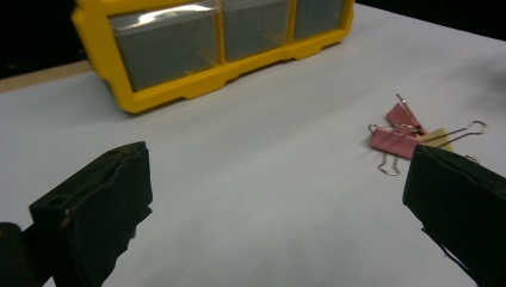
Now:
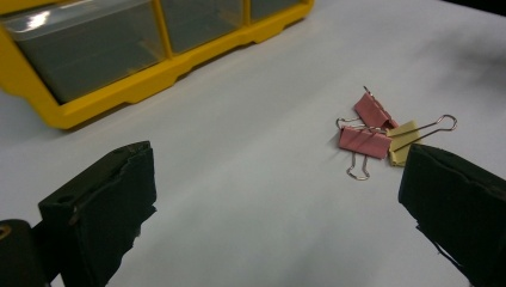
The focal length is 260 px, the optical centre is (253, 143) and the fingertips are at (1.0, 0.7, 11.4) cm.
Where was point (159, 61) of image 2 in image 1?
[212, 66]
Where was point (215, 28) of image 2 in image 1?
[261, 43]
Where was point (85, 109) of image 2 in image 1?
[151, 98]
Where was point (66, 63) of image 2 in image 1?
[143, 59]
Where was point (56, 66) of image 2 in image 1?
[137, 62]
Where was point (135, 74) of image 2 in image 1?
[191, 75]
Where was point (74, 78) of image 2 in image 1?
[147, 72]
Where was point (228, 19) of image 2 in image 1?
[273, 37]
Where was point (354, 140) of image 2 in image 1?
[386, 140]
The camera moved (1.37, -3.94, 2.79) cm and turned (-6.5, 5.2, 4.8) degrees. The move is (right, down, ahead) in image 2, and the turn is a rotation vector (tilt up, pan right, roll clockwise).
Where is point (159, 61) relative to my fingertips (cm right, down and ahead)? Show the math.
Same point in image 1: (212, 66)
Lens distortion: small
With the camera's turn undone = (212, 66) rotated by (6.5, -5.2, -4.8) degrees = (177, 36)
Shift in y = 36 - 61 = -25 px
Pixels from centre = 36 - 143 = -107 px
Depth = (focal length * move down - pixels from centre * move ahead) / shift = (260 * (-3.94) - (-107) * 2.79) / (-25) = (-1024.4 - (-298.53)) / (-25) = -725.87 / (-25) = 29.0 cm
Right of the camera = (x - centre x) * depth / focal length = (159 - 253) * 29.0 / 260 = -10.5 cm
Down from the camera = (y - centre y) * depth / focal length = (61 - 143) * 29.0 / 260 = -9.1 cm
From the fingertips = (right, down, depth) - fingertips = (-10.5, -9.1, 29.0) - (1.0, 0.7, 11.4) = (-11.5, -9.8, 17.6) cm
Between the fingers? no
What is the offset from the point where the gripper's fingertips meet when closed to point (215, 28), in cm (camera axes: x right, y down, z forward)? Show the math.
Same point in image 1: (261, 43)
Lens distortion: small
With the camera's turn undone = (261, 43) rotated by (6.5, -5.2, -4.8) degrees = (227, 8)
Shift in y = 8 - 28 = -20 px
Pixels from centre = 8 - 143 = -135 px
Depth = (focal length * move down - pixels from centre * move ahead) / shift = (260 * (-3.94) - (-135) * 2.79) / (-20) = (-1024.4 - (-376.65)) / (-20) = -647.75 / (-20) = 32.4 cm
Right of the camera ~ -4.7 cm
Down from the camera ~ -14.5 cm
From the fingertips = (right, down, depth) - fingertips = (-4.7, -14.5, 32.4) - (1.0, 0.7, 11.4) = (-5.7, -15.2, 21.0) cm
Between the fingers? no
